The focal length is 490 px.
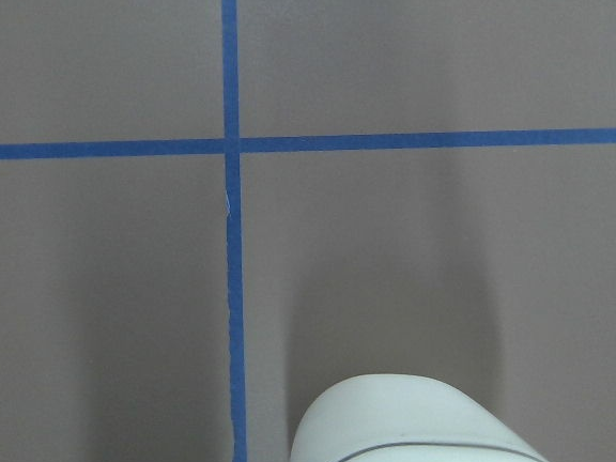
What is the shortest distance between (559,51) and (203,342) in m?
0.309

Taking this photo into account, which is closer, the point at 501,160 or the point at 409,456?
the point at 409,456

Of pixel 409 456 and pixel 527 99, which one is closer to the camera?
pixel 409 456

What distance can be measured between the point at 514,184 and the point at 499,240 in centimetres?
3.9

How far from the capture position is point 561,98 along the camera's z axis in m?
0.332

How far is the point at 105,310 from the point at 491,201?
10.53 inches

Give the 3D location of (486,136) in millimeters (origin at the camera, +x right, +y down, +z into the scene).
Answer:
(120, -64, 331)

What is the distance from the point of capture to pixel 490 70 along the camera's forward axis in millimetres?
331

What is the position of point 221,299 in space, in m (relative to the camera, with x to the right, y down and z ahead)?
(-0.057, 0.046, 0.329)

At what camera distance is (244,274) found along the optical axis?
329mm

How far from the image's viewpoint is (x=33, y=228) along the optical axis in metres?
0.328

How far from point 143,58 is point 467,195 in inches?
9.24

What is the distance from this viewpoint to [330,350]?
0.330m

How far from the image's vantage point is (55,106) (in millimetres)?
327

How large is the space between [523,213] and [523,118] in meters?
0.064

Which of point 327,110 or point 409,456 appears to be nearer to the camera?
point 409,456

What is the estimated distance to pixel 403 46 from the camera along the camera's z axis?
330mm

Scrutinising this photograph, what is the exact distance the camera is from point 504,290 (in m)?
0.332

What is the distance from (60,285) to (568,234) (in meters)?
0.341

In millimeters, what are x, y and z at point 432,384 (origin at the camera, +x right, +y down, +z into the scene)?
(76, 94, 303)

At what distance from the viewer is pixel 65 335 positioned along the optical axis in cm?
32.8
